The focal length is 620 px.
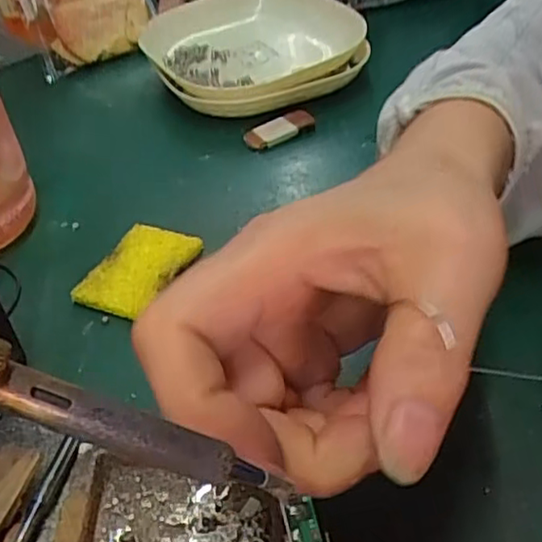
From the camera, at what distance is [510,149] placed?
233mm

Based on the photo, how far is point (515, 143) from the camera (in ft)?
0.762

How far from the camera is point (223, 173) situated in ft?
1.177

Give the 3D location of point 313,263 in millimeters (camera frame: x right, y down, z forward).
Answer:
(10, -2, 153)

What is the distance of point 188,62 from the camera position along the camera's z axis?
1.444 feet

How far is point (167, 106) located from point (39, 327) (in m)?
0.194

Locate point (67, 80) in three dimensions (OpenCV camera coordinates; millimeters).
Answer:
(-151, -141, 462)

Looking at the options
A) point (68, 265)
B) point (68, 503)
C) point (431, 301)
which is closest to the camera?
point (431, 301)

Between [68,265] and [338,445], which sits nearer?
[338,445]

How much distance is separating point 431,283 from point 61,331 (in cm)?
18.5

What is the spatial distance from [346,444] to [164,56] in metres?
0.368

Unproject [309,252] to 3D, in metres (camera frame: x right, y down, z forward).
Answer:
(0.009, -0.004, 0.153)

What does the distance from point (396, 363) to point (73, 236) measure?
236 mm

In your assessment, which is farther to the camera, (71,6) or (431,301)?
(71,6)

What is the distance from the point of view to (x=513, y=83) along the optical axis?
9.34 inches

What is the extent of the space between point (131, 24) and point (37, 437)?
0.372 meters

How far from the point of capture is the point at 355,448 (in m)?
0.154

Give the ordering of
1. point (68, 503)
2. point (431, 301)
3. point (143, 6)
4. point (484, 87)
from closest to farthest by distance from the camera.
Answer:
point (431, 301)
point (68, 503)
point (484, 87)
point (143, 6)

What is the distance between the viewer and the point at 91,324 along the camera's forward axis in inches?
10.90

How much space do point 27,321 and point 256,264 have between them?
172 mm

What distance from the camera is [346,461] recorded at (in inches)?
6.02

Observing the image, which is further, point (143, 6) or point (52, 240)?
point (143, 6)

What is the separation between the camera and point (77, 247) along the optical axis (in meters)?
0.327
